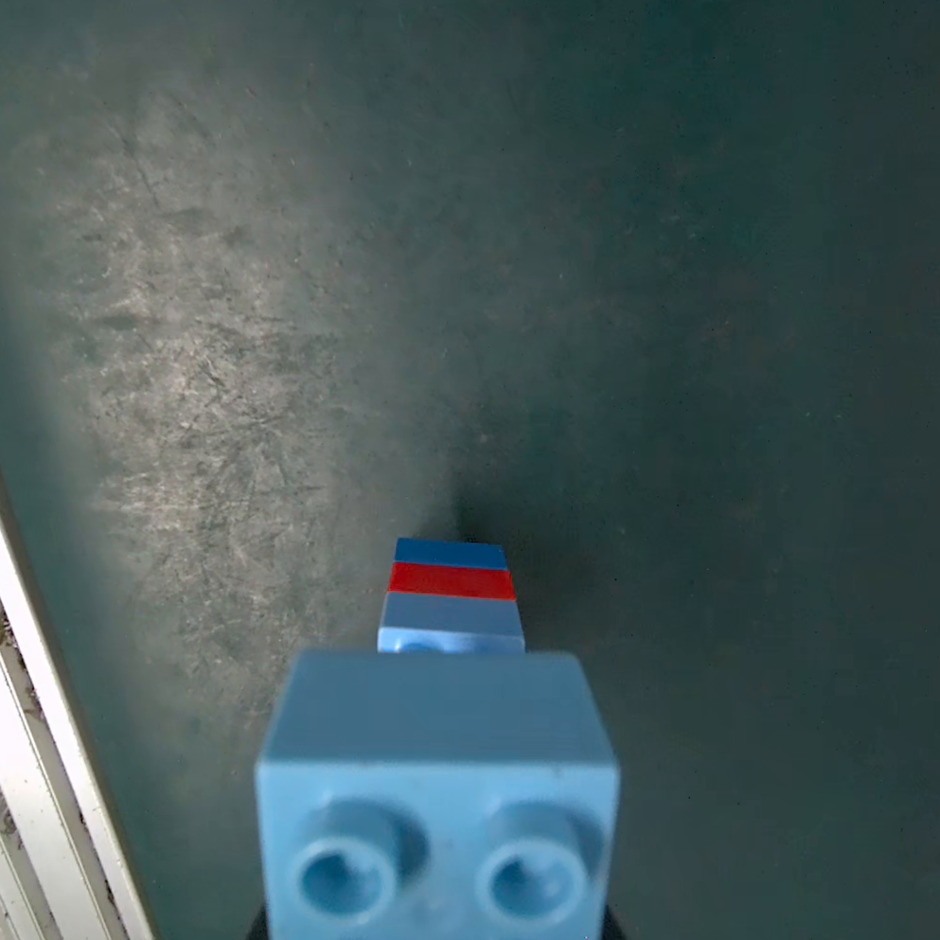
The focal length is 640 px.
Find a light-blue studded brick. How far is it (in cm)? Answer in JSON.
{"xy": [439, 771], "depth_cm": 5.7}
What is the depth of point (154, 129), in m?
0.20
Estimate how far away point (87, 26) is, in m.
0.19
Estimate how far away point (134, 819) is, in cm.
27.0
